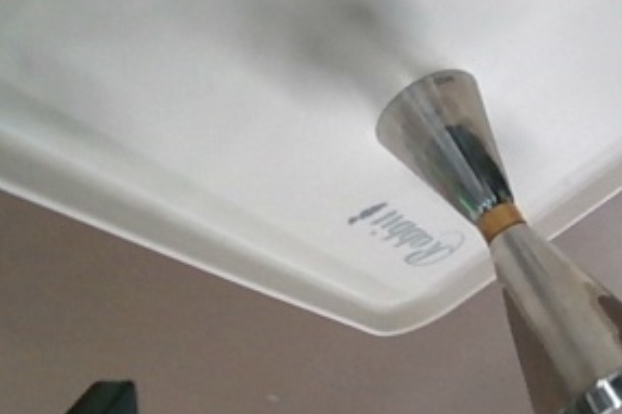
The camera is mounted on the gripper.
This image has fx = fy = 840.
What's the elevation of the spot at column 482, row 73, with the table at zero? approx. 0.000 m
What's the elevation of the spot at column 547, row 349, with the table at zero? approx. 0.100 m
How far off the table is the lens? approx. 0.162 m
